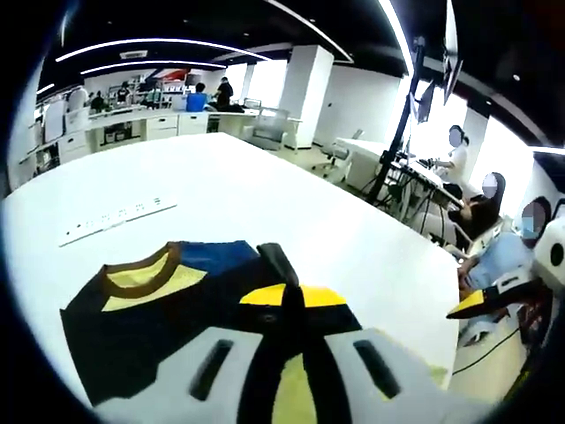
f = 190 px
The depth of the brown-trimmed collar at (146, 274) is 177 millimeters.
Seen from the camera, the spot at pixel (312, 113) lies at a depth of 3918 millimeters.
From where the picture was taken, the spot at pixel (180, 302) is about 166 millimeters away.
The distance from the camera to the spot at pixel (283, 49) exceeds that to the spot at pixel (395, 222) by 3252 millimeters.
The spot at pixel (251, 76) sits 4783 millimeters from the camera.
